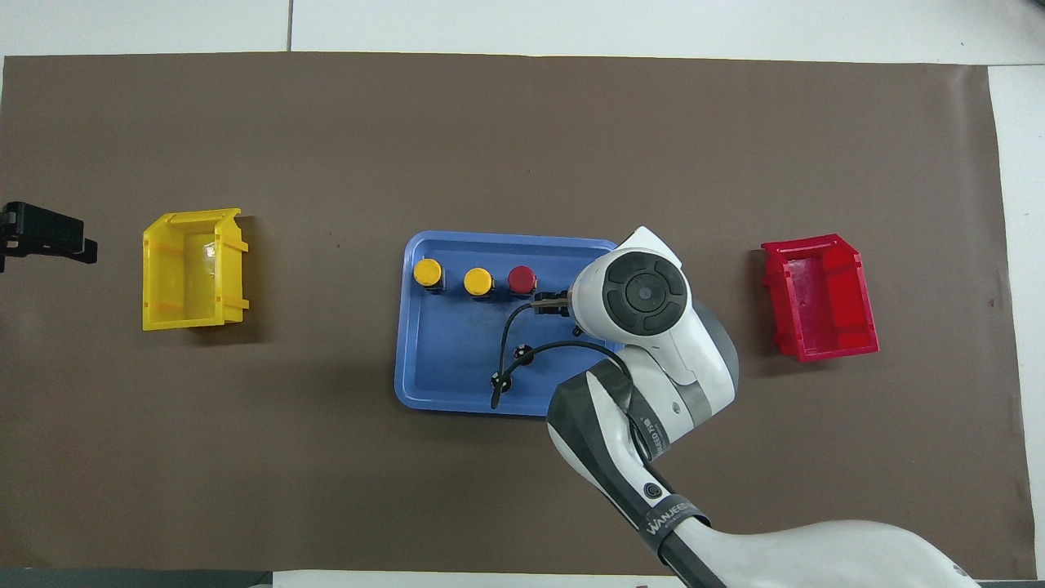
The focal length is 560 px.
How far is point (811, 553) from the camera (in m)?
0.36
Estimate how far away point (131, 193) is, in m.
0.88
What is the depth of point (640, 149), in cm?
88.4
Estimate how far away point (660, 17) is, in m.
0.91
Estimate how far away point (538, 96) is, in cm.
89.2
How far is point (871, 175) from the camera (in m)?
0.88
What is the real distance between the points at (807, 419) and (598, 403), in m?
0.52
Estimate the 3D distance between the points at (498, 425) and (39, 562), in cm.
68.9
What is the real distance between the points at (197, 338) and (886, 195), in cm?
108.7
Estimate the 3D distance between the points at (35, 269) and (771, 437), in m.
1.16
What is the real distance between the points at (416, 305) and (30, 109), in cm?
70.1
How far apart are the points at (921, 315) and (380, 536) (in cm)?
87.4
